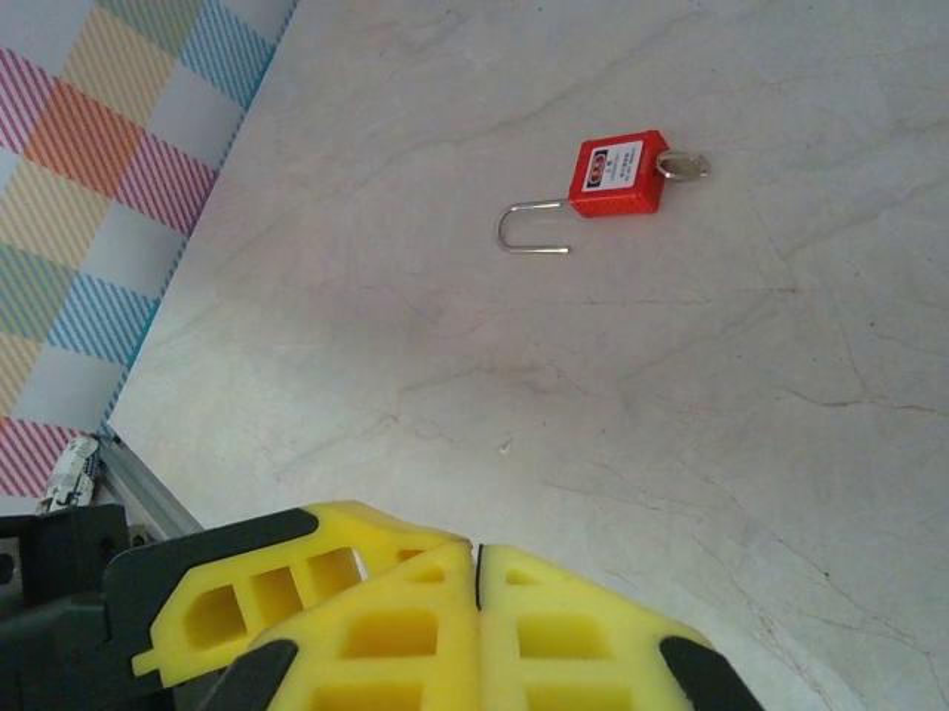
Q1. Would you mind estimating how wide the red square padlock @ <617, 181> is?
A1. Roughly 4.5 cm.

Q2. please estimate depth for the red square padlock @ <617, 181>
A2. It's about 30.4 cm away.

